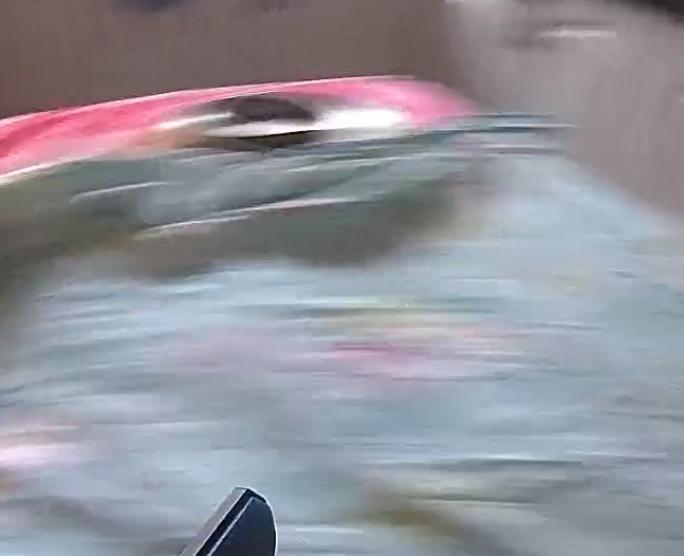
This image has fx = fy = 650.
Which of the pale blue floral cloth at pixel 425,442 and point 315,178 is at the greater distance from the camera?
point 315,178
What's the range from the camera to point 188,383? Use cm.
about 29.0 cm
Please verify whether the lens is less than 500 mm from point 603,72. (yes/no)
no
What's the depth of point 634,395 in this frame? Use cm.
about 30.1 cm
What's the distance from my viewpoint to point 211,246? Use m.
about 0.381 m
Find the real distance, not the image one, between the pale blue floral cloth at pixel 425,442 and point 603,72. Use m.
about 1.029 m
